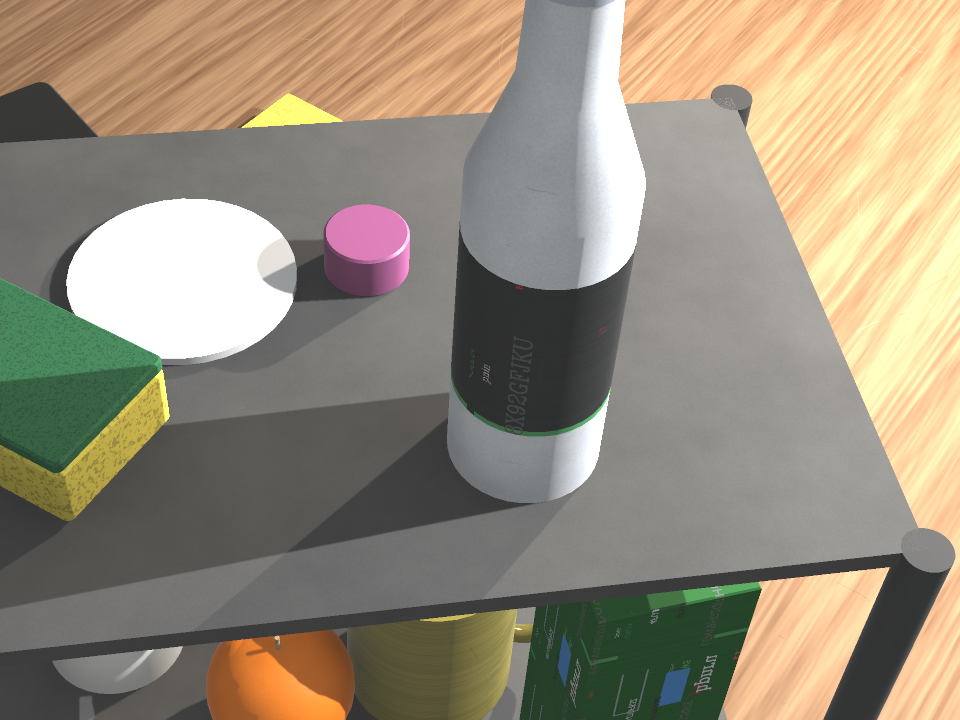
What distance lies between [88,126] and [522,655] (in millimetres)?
555

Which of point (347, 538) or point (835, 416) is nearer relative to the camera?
point (347, 538)

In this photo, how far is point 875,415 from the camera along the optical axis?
3.385ft

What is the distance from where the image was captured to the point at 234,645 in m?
0.801

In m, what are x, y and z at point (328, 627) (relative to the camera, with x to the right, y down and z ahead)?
(-0.054, 0.096, 0.555)

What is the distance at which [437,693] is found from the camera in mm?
812

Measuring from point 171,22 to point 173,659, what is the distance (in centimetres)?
61.6

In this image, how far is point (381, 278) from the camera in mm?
650

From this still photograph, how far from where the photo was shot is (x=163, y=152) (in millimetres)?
712

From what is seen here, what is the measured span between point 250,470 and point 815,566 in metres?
0.217

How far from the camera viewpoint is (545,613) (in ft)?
2.374

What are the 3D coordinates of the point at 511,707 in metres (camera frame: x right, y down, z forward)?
(0.018, 0.193, 0.860)

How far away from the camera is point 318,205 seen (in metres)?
0.694

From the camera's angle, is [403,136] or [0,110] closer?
[403,136]

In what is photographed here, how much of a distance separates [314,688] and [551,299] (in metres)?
0.356

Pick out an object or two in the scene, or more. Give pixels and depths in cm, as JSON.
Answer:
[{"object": "coaster", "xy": [184, 279], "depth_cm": 65.2}]

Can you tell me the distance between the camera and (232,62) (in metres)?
1.249
